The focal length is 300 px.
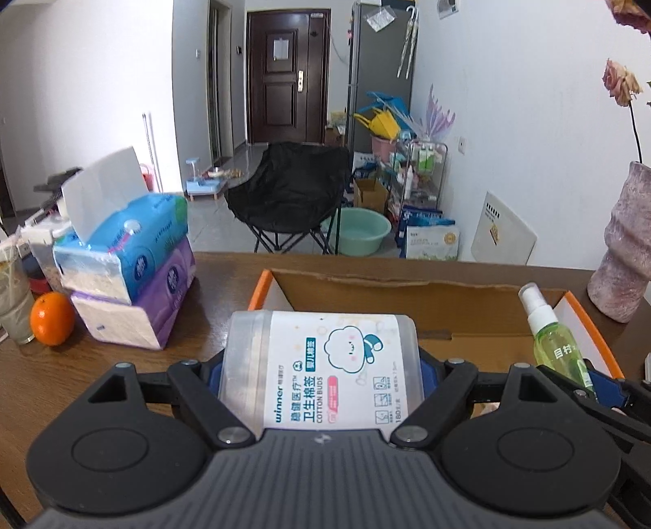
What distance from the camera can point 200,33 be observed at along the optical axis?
206.0 cm

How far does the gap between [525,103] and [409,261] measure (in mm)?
1014

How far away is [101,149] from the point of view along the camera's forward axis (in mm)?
2060

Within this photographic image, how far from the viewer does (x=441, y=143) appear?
1.696m

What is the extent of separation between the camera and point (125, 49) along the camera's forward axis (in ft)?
5.139

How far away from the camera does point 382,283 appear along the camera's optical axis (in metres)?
0.271

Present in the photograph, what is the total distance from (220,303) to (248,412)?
26.8 centimetres

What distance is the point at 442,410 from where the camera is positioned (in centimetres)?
6.8

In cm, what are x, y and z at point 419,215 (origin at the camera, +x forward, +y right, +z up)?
(170.4, 55.7, 33.1)

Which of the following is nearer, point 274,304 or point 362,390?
point 362,390

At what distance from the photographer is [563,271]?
0.419 m

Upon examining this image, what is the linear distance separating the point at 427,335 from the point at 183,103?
2699 mm

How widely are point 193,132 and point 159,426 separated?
2.987 metres

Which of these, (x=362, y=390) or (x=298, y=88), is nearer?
(x=362, y=390)

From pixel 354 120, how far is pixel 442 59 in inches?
41.70

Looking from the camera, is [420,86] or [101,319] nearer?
[101,319]

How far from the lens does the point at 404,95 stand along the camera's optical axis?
2.334 meters

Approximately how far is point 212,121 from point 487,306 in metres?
3.408

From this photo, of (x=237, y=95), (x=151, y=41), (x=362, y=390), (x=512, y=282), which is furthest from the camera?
(x=237, y=95)

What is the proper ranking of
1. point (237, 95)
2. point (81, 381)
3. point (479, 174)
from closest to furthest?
1. point (81, 381)
2. point (479, 174)
3. point (237, 95)

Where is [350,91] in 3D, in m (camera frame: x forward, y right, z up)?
(2.392, 0.230, 1.619)

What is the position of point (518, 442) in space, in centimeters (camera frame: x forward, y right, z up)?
(4.9, 4.2, -3.8)

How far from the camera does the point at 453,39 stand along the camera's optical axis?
134.0 centimetres
